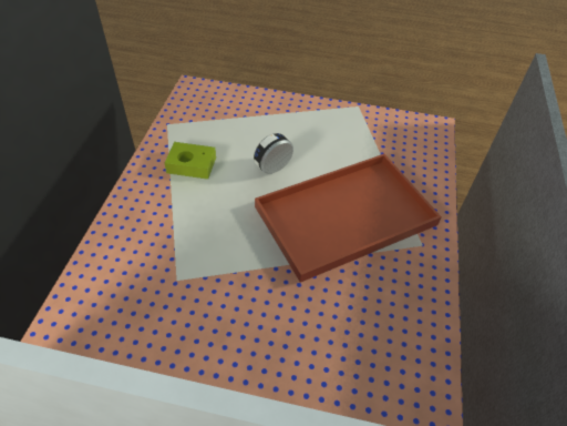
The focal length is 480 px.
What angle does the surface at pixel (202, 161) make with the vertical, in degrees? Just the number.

89

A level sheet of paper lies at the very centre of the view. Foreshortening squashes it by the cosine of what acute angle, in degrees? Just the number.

40

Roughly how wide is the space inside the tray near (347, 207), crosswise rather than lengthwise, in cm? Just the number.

18.8

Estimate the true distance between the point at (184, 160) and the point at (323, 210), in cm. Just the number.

32.4

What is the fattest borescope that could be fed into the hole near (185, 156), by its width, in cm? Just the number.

3.4

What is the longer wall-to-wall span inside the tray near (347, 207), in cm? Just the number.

30.2

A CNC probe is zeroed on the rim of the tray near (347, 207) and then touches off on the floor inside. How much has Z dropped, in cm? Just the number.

2.0

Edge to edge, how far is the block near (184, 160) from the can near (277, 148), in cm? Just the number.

9.1

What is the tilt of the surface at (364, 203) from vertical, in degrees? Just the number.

90

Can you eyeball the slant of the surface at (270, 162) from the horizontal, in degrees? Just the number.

90

